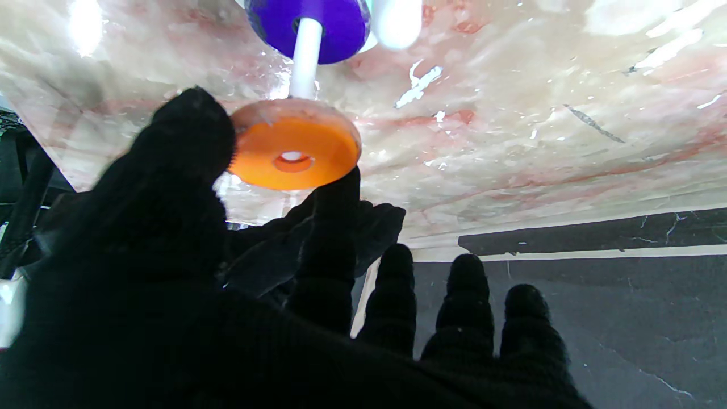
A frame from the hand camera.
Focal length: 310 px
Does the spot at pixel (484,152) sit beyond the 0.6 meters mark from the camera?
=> No.
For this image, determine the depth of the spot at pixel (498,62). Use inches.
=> 7.3 inches.
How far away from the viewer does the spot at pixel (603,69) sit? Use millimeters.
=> 190 millimeters.
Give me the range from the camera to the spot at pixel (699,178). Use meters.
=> 0.346 meters.
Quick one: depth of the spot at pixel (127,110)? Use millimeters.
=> 273 millimeters.
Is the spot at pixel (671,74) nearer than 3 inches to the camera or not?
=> No.
